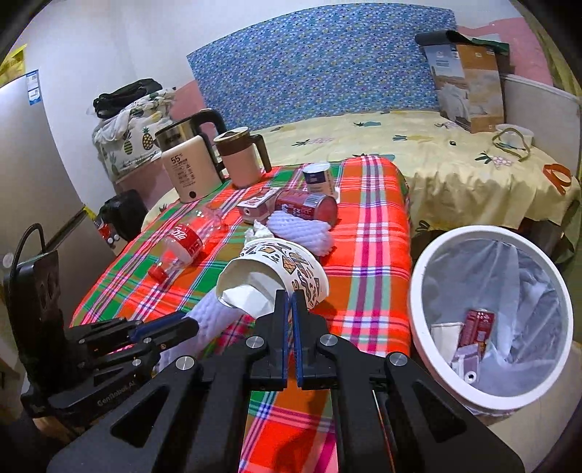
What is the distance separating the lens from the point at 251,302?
0.441ft

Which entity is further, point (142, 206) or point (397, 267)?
point (142, 206)

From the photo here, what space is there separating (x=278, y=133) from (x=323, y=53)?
64.0 centimetres

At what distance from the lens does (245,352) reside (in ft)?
0.24

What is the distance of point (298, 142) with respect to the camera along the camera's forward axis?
102.6cm

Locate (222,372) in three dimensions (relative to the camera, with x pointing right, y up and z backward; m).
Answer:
(-0.021, -0.043, -0.064)

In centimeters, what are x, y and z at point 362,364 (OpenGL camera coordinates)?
(2.7, -4.3, -6.6)

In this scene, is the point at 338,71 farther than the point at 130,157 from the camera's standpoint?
Yes

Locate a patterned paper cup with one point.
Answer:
(287,269)

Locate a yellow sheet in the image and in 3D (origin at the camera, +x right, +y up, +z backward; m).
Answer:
(437, 156), at (0.498, 0.276, -0.567)

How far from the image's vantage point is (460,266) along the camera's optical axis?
0.791ft

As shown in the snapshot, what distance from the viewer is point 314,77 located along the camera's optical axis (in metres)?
1.16

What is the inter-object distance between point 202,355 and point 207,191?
456 mm

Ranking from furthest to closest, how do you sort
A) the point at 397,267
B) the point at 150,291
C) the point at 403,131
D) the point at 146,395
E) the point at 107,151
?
the point at 107,151
the point at 403,131
the point at 150,291
the point at 397,267
the point at 146,395

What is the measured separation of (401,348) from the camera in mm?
159

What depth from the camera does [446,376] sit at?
11.7 centimetres

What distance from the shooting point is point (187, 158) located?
50.1 cm

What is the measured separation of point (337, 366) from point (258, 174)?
50.9 centimetres

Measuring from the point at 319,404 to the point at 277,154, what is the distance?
0.95 m

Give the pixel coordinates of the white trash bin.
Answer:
[487,320]
